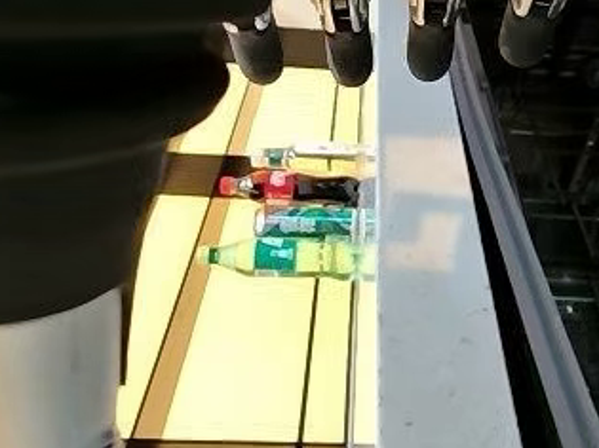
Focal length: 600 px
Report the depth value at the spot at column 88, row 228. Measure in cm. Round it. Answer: Depth: 7 centimetres.
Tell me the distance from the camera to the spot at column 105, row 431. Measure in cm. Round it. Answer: It's 9 centimetres away.
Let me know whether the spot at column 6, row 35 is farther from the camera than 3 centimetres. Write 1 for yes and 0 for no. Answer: 1
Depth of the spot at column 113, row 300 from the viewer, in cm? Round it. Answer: The camera is 8 centimetres from the spot at column 113, row 300.
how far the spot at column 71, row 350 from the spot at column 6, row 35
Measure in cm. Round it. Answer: Approximately 4 centimetres.
